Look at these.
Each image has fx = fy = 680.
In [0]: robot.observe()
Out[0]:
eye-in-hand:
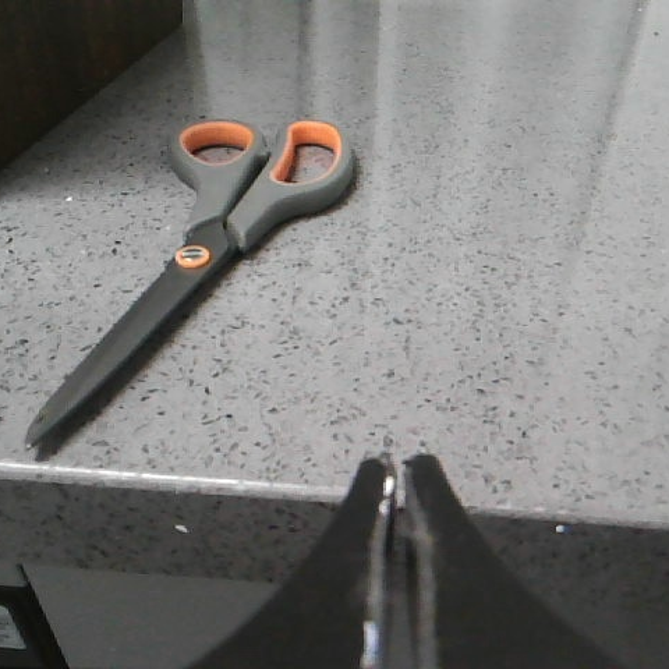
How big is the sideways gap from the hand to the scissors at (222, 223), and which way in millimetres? 62 left
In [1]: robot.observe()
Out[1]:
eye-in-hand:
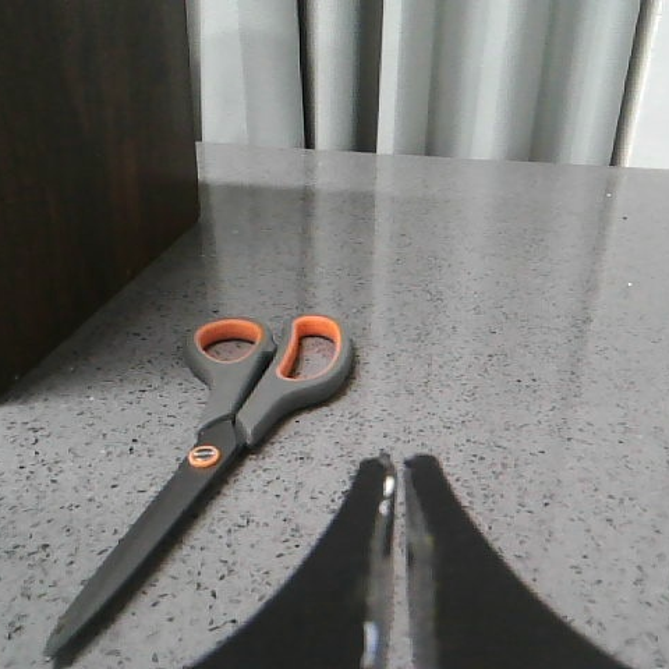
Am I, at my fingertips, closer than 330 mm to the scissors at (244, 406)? yes
